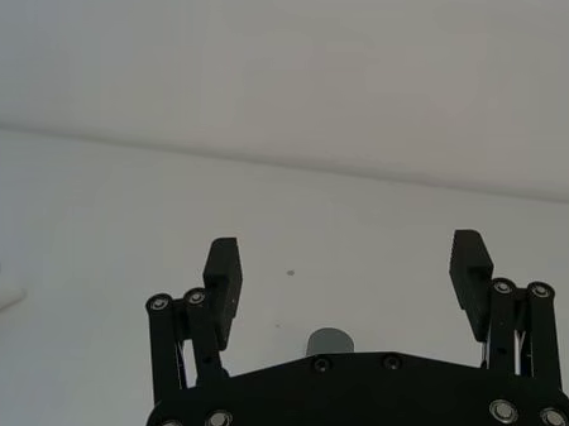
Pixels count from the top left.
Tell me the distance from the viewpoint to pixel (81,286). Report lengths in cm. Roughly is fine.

35 centimetres from the camera.

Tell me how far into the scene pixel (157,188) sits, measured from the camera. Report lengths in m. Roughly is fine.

Pixel (157,188) sits about 0.45 metres away.

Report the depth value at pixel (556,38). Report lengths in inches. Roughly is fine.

I'd say 13 inches.

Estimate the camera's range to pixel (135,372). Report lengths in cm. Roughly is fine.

29 centimetres or so.

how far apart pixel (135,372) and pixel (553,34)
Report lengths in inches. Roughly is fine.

It comes to 14 inches.

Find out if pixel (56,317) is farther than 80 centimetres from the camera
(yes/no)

no

